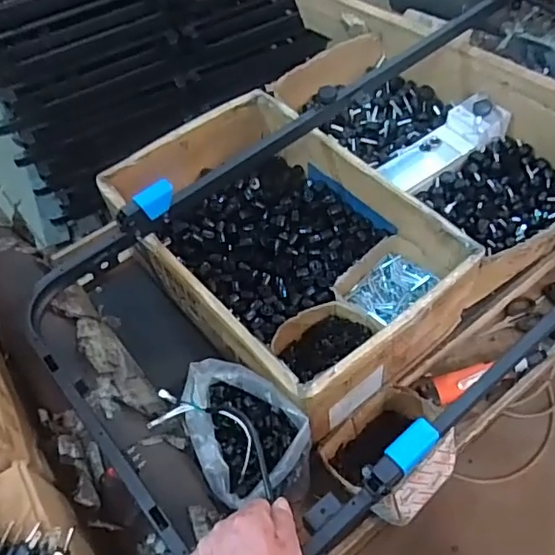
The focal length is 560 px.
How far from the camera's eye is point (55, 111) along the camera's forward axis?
5.259 ft

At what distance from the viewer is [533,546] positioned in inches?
51.97

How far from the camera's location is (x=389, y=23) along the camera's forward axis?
1.174 m

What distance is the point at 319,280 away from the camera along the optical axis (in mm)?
942

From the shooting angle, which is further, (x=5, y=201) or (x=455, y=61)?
(x=5, y=201)

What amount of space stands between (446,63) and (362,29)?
205mm

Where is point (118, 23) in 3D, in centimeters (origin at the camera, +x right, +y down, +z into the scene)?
(-42.0, -67.0, 152.2)

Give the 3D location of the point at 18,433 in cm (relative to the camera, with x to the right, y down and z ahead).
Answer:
(-29.0, 17.6, 63.1)

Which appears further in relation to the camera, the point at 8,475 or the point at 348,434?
the point at 348,434

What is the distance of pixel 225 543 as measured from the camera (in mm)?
490

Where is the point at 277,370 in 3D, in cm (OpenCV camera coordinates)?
(0.0, 11.6, 69.6)

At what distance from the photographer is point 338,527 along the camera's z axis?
1.783ft

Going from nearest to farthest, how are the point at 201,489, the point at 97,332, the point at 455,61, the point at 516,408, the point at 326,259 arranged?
1. the point at 201,489
2. the point at 97,332
3. the point at 326,259
4. the point at 455,61
5. the point at 516,408

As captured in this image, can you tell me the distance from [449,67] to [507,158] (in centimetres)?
21.6

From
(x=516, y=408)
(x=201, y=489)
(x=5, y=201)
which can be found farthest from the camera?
(x=5, y=201)

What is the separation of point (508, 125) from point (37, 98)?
47.44 inches

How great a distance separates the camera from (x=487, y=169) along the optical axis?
1055mm

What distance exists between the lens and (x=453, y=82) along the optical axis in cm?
112.2

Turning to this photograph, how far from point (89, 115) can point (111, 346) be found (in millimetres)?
1137

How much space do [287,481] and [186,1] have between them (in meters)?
1.350

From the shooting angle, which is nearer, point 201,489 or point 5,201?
point 201,489

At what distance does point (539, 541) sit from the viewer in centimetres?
132.4

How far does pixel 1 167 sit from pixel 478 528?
2.285 m
